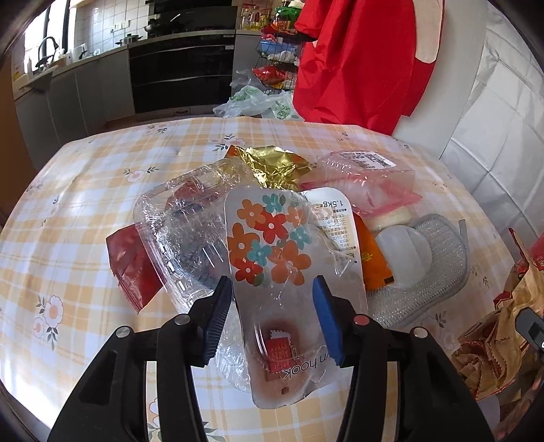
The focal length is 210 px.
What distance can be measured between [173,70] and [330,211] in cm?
182.6

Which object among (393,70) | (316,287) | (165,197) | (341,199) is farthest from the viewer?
(393,70)

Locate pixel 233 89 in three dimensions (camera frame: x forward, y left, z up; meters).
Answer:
(1.171, 0.251, 0.916)

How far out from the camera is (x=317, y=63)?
14.53 inches

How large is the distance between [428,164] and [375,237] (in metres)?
0.45

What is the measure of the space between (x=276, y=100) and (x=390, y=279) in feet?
3.41

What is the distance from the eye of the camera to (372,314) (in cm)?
15.9

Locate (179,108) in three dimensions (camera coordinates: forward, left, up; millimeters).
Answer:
(1494, 794, 1028)

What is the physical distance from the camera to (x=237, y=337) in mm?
111

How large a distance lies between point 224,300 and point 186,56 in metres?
1.84

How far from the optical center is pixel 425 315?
174 mm

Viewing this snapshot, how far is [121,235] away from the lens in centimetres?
14.4

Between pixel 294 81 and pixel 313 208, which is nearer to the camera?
pixel 313 208

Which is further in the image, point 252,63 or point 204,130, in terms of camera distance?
point 252,63

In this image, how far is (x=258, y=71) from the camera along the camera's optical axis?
3.448 ft

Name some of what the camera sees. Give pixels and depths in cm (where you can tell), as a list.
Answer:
- clear tray (184, 224)
- checked table (102, 190): 23.4 cm
- clear lidded box (367, 177)
- flowered plastic pack (269, 245): 14.0 cm
- dark oven (184, 75): 126.9 cm
- orange packet (374, 262): 17.4 cm

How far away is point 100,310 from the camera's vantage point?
13.7cm

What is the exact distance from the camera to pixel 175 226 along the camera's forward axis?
0.416ft
